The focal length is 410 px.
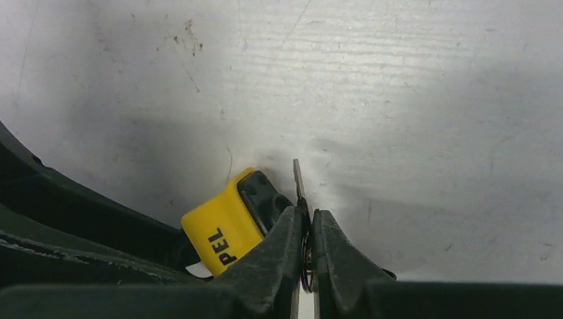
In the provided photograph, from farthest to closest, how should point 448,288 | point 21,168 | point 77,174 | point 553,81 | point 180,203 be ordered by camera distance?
point 77,174
point 180,203
point 21,168
point 553,81
point 448,288

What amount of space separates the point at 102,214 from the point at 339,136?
0.112 meters

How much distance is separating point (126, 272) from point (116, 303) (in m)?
0.124

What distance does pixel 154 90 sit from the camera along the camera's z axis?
202 millimetres

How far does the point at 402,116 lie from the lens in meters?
0.163

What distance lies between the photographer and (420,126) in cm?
16.1

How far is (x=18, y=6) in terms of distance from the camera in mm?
223

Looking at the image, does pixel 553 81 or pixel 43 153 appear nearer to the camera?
pixel 553 81

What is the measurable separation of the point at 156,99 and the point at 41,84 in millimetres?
72

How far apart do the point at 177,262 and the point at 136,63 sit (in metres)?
0.098

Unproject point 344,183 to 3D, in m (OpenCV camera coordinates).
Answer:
(0.028, 0.010, 0.176)

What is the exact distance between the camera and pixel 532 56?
5.63 inches

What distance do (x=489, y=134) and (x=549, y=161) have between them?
2.4 centimetres

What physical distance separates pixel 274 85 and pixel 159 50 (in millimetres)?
60

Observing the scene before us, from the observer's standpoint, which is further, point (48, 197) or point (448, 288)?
point (48, 197)

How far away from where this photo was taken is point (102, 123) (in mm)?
216

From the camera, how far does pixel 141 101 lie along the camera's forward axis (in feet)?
0.676

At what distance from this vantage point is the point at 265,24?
0.582ft

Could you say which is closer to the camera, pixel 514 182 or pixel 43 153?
pixel 514 182

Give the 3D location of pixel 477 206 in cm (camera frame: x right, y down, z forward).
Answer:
(8.0, 1.9, 15.8)

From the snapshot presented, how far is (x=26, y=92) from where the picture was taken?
0.757 ft

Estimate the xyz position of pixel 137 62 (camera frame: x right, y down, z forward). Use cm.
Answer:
(-6.9, -4.7, 20.3)

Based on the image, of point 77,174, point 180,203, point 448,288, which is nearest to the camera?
point 448,288
